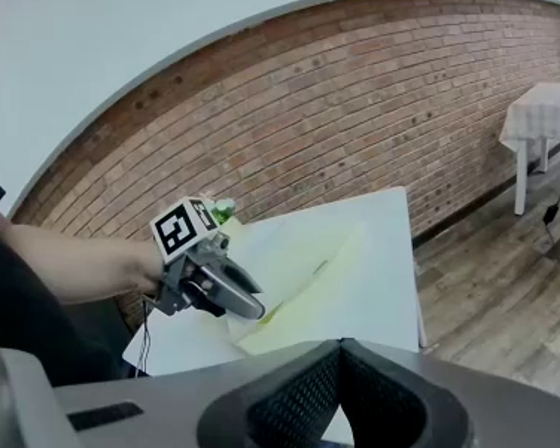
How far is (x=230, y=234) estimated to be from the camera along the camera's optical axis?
32.82 inches

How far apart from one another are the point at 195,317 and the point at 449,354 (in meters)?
0.980

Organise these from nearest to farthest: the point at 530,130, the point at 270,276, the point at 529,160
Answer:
1. the point at 270,276
2. the point at 530,130
3. the point at 529,160

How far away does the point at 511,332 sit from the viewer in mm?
573

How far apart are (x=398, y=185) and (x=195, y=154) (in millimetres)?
1014

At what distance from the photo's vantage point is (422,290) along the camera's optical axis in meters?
1.014

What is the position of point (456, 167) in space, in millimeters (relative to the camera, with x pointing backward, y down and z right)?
(-1086, -367, 1058)

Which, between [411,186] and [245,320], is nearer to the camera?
[245,320]

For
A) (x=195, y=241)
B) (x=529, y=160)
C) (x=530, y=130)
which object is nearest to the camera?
(x=195, y=241)

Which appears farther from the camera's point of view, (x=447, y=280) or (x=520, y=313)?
(x=447, y=280)

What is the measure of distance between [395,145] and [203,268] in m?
1.084

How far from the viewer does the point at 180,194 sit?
3.359ft

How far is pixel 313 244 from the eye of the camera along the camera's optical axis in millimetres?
567

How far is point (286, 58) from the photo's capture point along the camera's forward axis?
2.734 feet

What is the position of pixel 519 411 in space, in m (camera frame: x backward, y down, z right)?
(-0.024, 0.047, 0.054)

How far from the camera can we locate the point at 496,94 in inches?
35.18

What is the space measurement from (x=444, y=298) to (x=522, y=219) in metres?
0.817

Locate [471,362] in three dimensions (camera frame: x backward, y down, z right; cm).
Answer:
(-61.1, 58.3, 74.6)

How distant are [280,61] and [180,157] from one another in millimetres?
572

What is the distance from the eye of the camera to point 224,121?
922 millimetres

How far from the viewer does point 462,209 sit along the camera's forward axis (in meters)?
1.212

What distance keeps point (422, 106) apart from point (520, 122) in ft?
1.843

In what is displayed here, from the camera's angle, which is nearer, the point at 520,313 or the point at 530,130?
the point at 520,313
